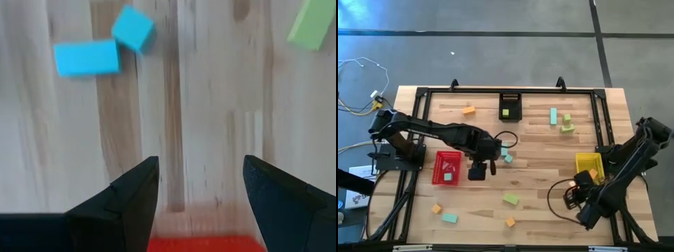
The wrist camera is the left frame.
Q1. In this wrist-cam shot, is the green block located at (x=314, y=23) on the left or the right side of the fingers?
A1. Should be right.

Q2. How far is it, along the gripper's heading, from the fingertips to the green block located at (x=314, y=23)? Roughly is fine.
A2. Roughly 6 in.

